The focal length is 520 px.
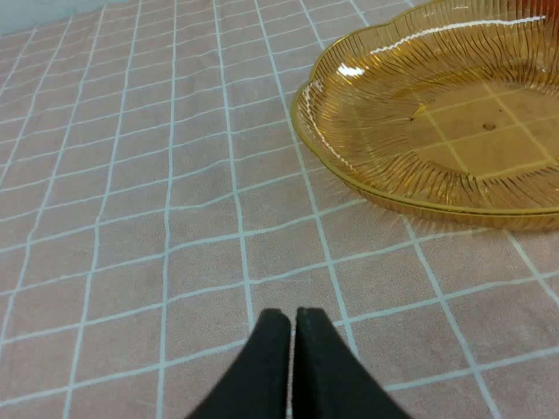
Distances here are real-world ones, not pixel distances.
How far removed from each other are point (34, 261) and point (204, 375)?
161 millimetres

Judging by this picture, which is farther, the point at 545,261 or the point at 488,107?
the point at 488,107

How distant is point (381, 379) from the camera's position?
0.23 m

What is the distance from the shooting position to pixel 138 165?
404mm

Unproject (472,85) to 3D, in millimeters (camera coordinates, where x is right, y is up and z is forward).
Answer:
(138, 89, 379)

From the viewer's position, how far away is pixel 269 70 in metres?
0.48

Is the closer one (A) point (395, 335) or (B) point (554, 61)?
(A) point (395, 335)

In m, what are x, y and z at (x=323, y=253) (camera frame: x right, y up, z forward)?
(0.025, -0.025, 0.296)

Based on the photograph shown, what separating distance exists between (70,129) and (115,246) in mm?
182

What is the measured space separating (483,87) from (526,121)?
1.95 inches

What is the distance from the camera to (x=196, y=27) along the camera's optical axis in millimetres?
587

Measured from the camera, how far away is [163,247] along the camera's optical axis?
12.93 inches

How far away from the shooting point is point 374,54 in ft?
1.31

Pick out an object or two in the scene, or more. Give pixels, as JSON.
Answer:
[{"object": "amber plate", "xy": [346, 174]}]

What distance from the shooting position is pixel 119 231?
34.9 cm

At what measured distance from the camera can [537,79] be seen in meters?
0.37

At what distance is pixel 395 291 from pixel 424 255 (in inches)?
1.11

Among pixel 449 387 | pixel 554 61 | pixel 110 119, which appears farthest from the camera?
pixel 110 119
